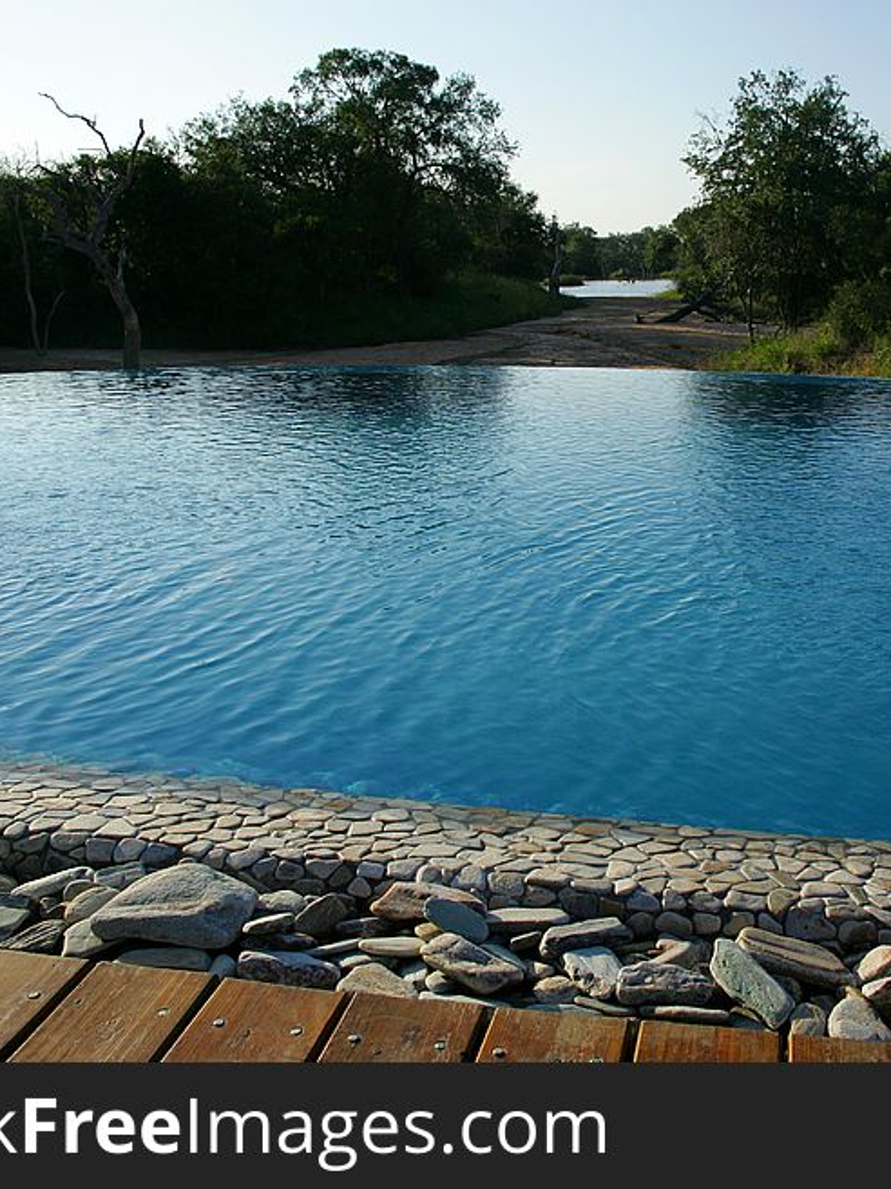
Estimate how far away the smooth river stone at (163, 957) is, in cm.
369.9
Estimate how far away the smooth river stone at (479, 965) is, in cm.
362.3
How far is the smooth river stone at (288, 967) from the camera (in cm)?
361.1
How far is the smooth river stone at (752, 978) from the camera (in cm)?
356.2
